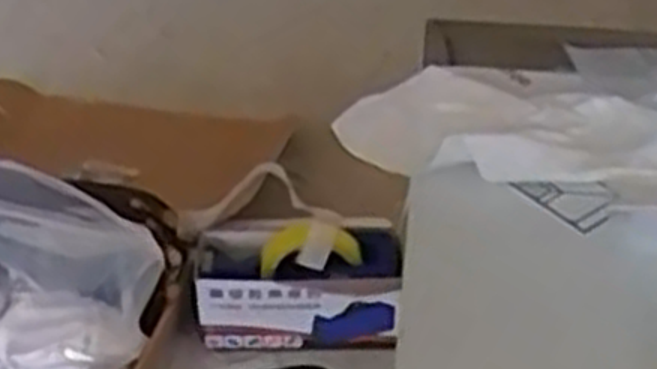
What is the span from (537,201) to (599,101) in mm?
97

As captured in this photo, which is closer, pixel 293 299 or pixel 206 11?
pixel 293 299

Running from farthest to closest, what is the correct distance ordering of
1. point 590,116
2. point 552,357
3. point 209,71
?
point 209,71, point 590,116, point 552,357

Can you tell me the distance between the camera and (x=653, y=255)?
1.909 ft

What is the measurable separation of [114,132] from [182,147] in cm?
10.6

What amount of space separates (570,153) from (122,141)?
36.12 inches

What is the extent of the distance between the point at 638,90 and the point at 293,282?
0.48 meters

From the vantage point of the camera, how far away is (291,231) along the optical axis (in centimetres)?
115.0

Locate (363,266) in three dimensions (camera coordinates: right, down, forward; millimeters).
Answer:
(35, 81, 1105)

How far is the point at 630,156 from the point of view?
0.64 meters

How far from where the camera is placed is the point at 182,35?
1.70 metres

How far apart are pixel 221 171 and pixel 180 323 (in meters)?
0.32

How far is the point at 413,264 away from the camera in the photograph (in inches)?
22.99

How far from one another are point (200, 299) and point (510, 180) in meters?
0.54

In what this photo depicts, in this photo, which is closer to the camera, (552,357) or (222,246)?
(552,357)

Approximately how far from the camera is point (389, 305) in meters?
1.11

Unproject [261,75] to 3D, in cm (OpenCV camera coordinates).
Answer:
(-9.7, -15.8, 165.3)

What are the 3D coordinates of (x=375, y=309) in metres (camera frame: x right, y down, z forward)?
(0.047, 0.125, 1.114)

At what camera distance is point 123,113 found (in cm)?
147.5

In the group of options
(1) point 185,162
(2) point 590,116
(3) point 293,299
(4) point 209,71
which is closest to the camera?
(2) point 590,116

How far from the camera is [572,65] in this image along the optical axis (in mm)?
730

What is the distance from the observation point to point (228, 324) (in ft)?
3.69

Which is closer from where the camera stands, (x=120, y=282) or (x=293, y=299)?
(x=120, y=282)
